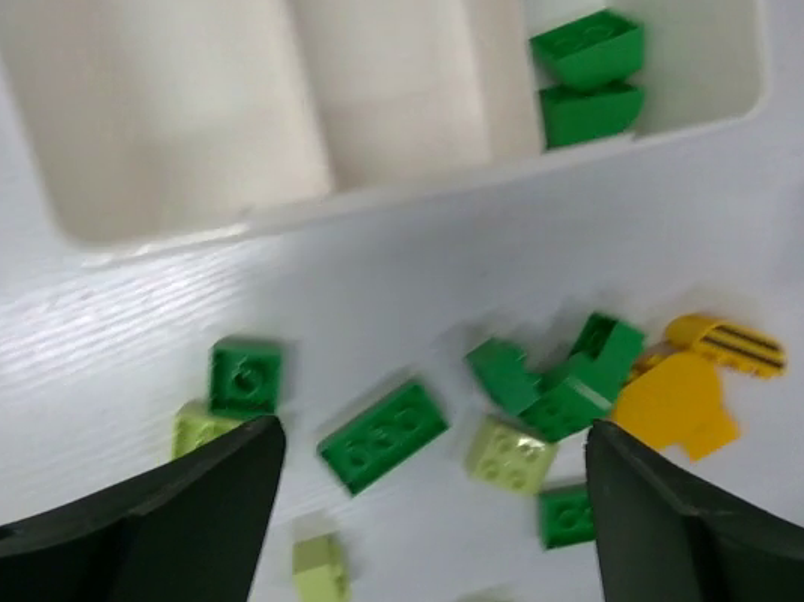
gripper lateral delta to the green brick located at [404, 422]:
left by 1.8 cm
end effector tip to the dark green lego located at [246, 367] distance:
15.0 cm
